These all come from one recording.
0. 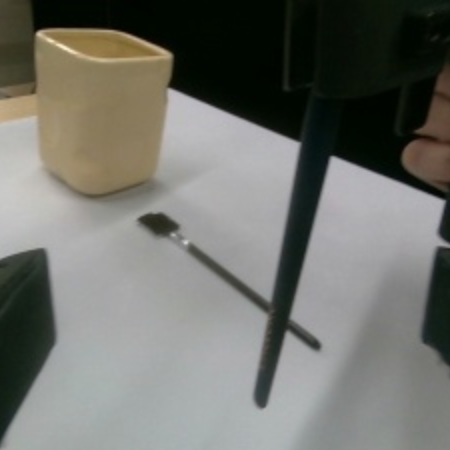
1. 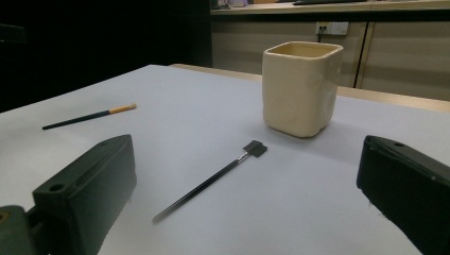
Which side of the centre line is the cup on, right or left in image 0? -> left
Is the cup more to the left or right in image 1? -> right
